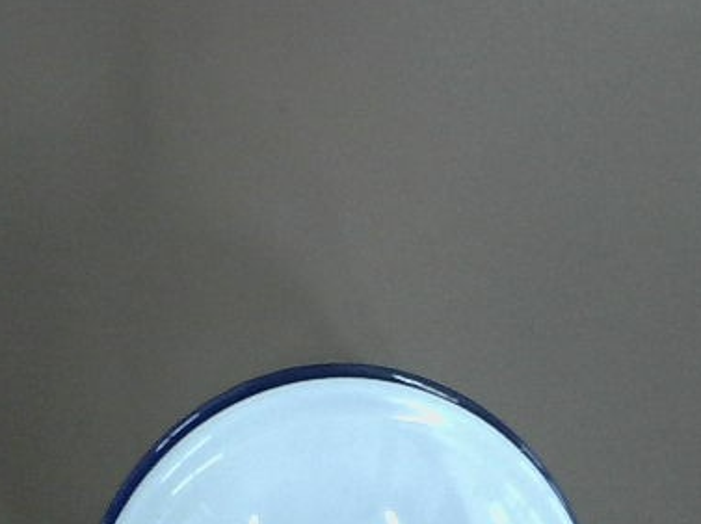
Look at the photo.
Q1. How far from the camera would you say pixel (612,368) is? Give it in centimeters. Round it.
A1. That's 30 centimeters.

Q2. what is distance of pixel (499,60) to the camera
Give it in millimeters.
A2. 300 millimeters, roughly.

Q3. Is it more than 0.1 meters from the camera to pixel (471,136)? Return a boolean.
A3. true

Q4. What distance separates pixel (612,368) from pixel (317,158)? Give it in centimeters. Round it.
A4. roughly 12 centimeters

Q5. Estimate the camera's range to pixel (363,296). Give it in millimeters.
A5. Estimated at 289 millimeters.

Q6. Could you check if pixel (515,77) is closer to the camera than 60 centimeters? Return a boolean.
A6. true

